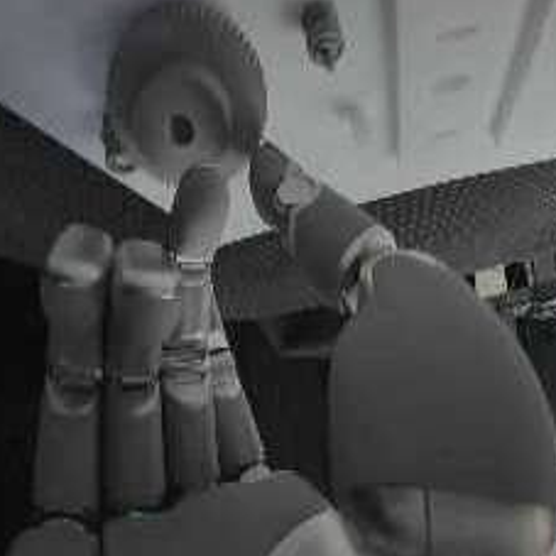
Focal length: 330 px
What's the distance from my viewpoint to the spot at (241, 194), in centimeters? Approx. 22 centimeters
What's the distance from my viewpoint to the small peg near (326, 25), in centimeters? Approx. 10 centimeters
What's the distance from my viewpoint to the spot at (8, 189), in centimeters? Approx. 17 centimeters
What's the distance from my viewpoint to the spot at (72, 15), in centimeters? Approx. 9 centimeters
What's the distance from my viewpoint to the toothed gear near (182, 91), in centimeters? Approx. 10 centimeters
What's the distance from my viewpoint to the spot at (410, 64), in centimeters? Approx. 12 centimeters
